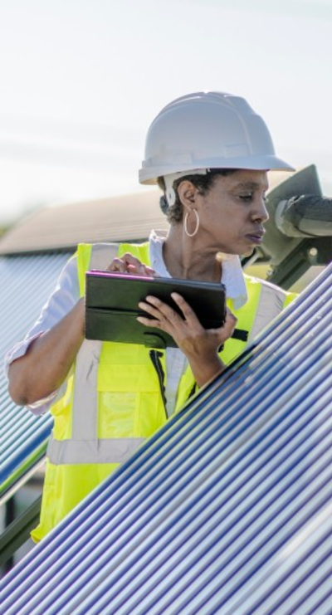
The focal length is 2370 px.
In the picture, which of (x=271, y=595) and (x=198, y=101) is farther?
(x=198, y=101)

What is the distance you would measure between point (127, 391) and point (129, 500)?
1.05m

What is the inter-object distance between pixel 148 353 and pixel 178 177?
0.71m

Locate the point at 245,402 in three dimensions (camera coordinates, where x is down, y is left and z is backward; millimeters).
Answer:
(297, -246, -7353)

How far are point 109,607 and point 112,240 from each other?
30.3 ft

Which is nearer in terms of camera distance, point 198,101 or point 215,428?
point 215,428

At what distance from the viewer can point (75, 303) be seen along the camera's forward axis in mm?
8326

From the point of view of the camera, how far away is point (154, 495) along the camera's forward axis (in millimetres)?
7197

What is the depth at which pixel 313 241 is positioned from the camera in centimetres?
1312

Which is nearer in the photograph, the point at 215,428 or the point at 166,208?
the point at 215,428

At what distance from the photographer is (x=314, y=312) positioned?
298 inches

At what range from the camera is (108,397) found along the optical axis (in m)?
8.41

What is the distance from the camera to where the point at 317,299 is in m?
7.70

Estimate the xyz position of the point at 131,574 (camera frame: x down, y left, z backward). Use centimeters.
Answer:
(76, 10, -673)

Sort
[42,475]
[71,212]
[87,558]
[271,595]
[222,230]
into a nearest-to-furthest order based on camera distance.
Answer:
[271,595] → [87,558] → [222,230] → [42,475] → [71,212]

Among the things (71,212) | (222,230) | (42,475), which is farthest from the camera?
(71,212)

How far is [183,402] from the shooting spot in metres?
8.32

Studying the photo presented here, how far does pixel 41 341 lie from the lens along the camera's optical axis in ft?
26.8

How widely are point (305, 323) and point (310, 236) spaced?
506cm

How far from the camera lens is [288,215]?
12.5 meters

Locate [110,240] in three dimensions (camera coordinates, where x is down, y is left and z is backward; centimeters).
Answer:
(-45, 37, -1580)

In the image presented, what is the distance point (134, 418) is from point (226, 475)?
4.89ft

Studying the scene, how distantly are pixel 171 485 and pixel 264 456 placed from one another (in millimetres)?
456
